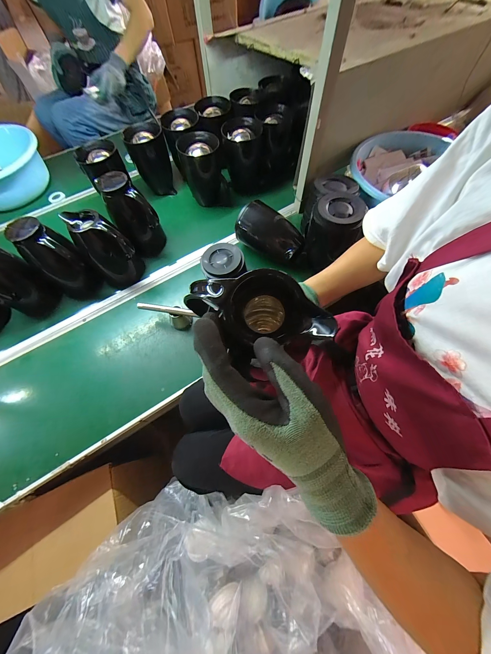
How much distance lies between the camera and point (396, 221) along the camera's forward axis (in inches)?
12.32

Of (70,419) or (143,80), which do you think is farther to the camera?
(143,80)

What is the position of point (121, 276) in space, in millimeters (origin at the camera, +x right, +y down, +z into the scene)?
(-375, -152, 690)

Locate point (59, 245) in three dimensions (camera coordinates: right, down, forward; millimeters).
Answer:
(-457, -200, 561)

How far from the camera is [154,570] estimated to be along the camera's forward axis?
36.0 cm

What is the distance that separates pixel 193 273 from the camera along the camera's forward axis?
2.408ft

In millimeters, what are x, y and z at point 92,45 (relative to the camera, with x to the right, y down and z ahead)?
(-648, -1194, 971)

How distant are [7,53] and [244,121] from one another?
209.2 centimetres

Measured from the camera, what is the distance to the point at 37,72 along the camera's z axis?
1293 millimetres

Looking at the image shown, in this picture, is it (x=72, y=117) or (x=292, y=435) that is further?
(x=72, y=117)

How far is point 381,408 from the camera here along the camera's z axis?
317 millimetres

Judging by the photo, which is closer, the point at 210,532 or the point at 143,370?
the point at 210,532

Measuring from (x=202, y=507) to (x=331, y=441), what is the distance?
1.669ft

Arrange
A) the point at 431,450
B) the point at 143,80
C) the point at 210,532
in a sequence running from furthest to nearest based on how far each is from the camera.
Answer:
the point at 143,80
the point at 210,532
the point at 431,450

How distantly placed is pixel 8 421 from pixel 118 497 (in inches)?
13.30

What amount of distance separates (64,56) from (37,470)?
5.196 feet

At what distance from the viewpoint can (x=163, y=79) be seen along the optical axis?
1518 mm

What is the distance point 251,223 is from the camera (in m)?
0.675

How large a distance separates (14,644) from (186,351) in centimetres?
58.7

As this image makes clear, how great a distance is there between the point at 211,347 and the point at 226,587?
558 mm

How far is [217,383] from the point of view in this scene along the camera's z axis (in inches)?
6.81

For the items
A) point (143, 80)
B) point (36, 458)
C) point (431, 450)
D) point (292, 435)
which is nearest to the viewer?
point (292, 435)

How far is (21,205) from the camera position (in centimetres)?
90.2
